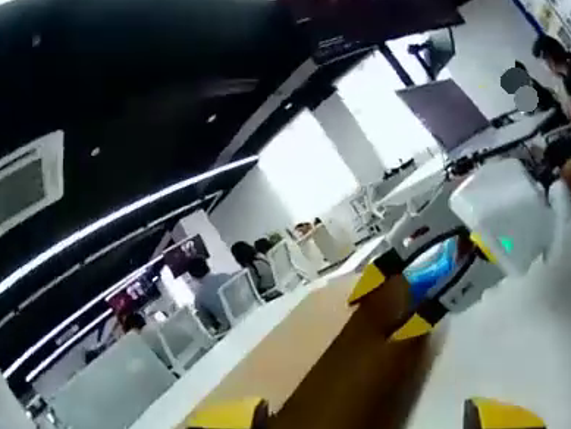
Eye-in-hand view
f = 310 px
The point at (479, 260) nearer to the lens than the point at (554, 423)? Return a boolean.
False

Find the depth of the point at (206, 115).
388.0 cm

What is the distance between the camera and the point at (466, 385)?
19.5 cm

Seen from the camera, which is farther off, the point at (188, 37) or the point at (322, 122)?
The point at (322, 122)

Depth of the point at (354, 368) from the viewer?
23.8 cm

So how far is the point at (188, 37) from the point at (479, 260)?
306.6 cm

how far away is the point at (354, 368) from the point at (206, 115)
408.0 cm

